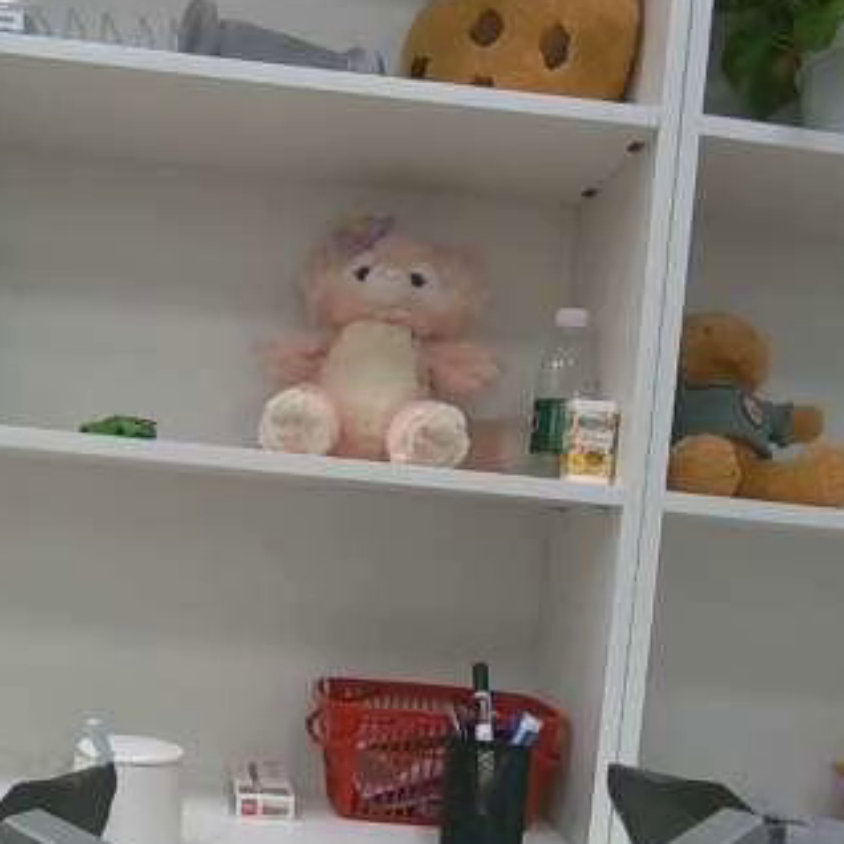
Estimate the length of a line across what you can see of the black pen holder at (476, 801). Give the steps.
Physical span: about 7.1 cm
Edge pixels: (445, 799), (527, 805)
Apparent span = sqrt((527 - 445)^2 + (805 - 799)^2) = 82 px
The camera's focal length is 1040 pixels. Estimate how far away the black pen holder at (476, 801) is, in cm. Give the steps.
Depth = focal length * physical span / apparent span = 1040 * 7.1 / 82 = 90.0 cm
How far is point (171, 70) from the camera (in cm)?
90.9
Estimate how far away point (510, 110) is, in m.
0.93
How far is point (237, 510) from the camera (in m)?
1.16
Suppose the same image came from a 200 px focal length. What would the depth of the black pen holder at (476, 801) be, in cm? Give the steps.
Depth = focal length * physical span / apparent span = 200 * 7.1 / 82 = 17.3 cm
